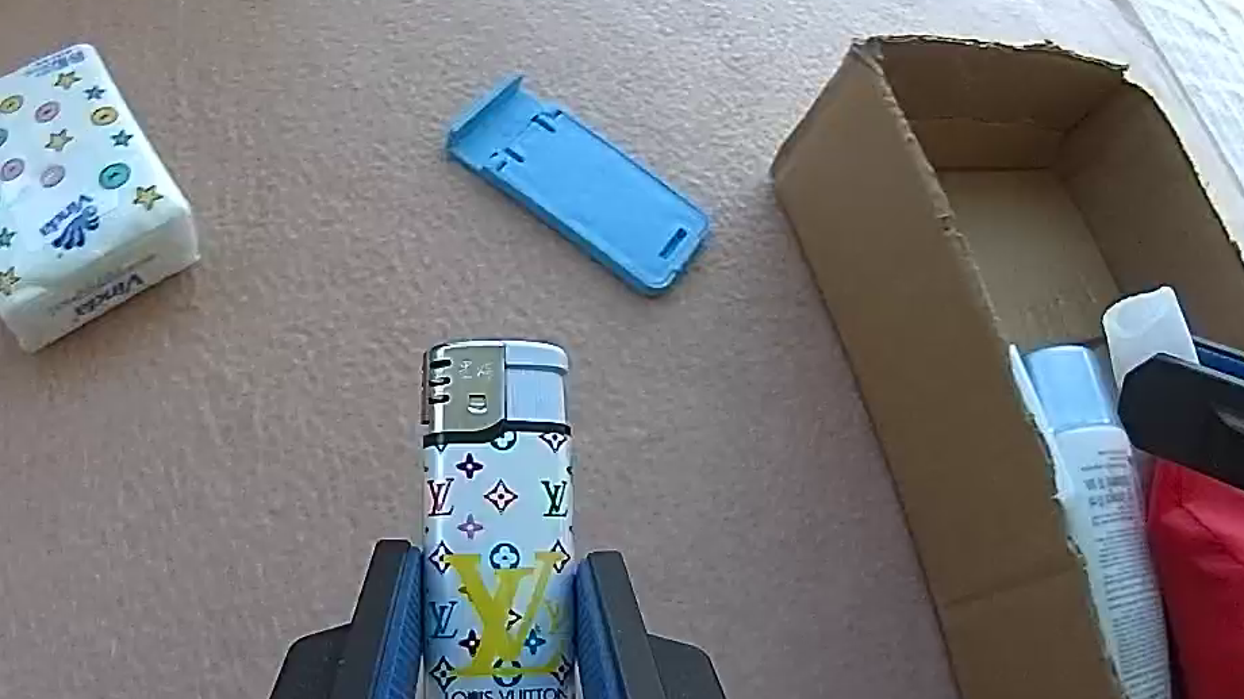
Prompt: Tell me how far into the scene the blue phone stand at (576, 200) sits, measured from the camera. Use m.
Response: 0.235 m.

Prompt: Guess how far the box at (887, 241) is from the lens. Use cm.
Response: 20.6 cm.

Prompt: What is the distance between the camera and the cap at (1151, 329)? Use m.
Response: 0.127 m.

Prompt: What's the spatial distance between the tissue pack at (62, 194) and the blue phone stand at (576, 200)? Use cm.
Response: 13.9 cm.

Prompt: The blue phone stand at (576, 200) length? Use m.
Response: 0.079 m.

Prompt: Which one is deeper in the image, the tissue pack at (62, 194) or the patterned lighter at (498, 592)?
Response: The tissue pack.

